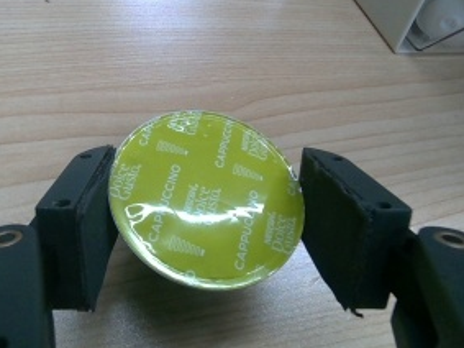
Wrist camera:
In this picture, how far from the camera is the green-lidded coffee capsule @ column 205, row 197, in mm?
approx. 88 mm
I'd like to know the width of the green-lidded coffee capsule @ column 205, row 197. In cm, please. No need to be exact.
approx. 5 cm
